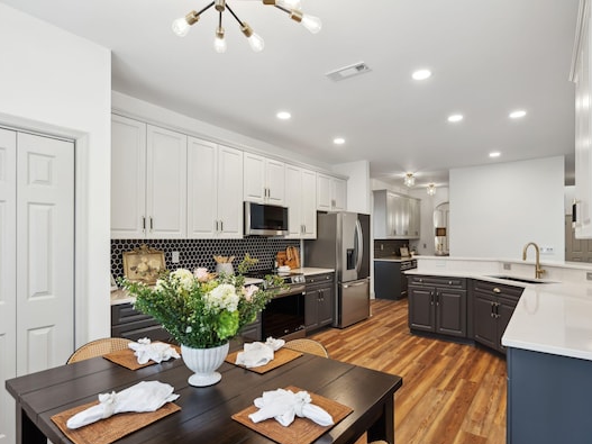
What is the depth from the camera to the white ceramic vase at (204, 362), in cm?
133.1
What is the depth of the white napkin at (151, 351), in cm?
162.6
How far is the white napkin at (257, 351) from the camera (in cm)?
159.3
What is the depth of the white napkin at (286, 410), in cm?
109.5
